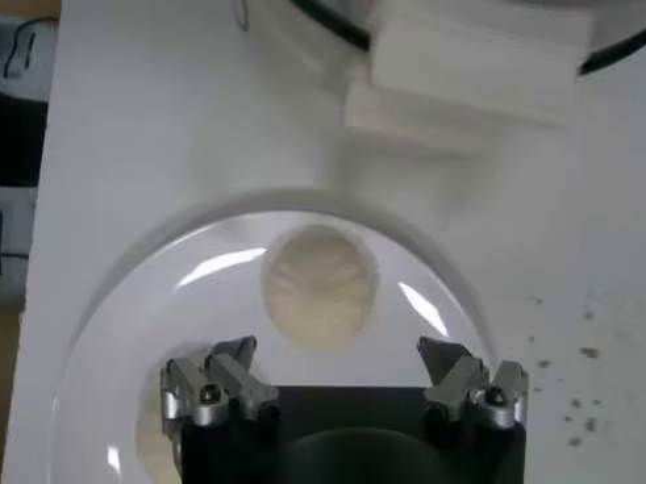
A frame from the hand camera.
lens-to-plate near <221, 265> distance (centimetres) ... 32
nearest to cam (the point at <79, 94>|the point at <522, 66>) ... point at <522, 66>
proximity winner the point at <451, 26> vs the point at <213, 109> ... point at <451, 26>
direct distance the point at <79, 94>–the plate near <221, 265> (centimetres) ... 18
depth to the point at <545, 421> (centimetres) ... 34
